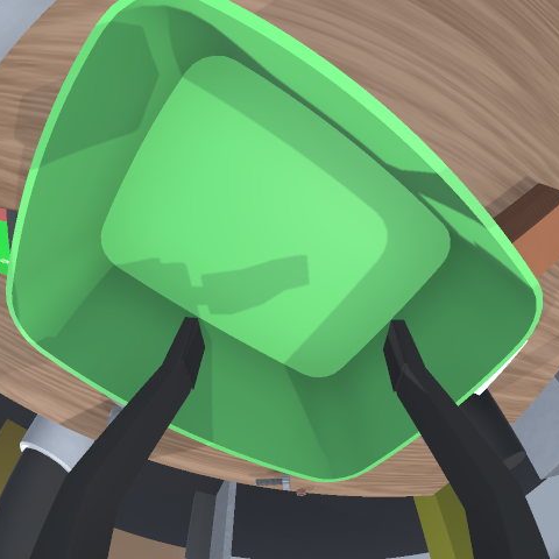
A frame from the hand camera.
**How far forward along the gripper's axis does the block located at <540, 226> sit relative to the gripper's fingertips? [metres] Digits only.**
0.043

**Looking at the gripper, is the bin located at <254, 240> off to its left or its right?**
left

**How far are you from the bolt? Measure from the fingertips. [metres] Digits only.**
0.231

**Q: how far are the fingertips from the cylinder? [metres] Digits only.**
0.192

